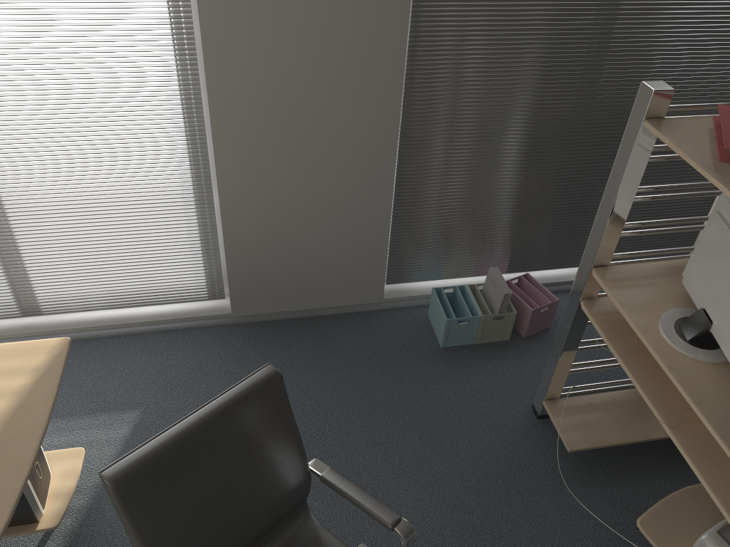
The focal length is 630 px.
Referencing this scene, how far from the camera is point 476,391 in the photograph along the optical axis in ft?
9.79

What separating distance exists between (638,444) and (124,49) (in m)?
2.69

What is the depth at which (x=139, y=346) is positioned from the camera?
310 cm

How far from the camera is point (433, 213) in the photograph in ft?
10.4

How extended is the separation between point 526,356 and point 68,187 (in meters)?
2.27

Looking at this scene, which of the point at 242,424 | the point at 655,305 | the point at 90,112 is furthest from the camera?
the point at 90,112

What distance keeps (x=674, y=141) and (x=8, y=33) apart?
2292 mm

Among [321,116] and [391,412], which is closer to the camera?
[321,116]

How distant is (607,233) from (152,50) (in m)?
1.82

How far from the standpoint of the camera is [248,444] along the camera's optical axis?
63.5 inches

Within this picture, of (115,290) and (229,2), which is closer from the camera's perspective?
(229,2)

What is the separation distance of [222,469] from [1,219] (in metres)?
1.83

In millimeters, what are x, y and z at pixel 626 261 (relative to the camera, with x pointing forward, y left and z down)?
(2382, -984, -47)

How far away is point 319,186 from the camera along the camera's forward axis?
2.87 meters

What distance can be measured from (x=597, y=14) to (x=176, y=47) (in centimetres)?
175

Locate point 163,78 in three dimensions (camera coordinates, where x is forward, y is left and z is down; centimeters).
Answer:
(250, 80, -77)

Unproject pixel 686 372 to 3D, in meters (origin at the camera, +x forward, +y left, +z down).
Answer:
(1.93, -0.98, 0.30)

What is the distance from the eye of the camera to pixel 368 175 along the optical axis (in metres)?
2.89

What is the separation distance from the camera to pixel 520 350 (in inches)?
126

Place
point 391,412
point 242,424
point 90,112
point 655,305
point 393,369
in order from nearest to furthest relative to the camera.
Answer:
point 242,424 → point 655,305 → point 90,112 → point 391,412 → point 393,369

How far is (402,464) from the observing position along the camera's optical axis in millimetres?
2654

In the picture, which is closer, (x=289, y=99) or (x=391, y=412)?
(x=289, y=99)

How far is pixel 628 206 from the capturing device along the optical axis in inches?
85.2
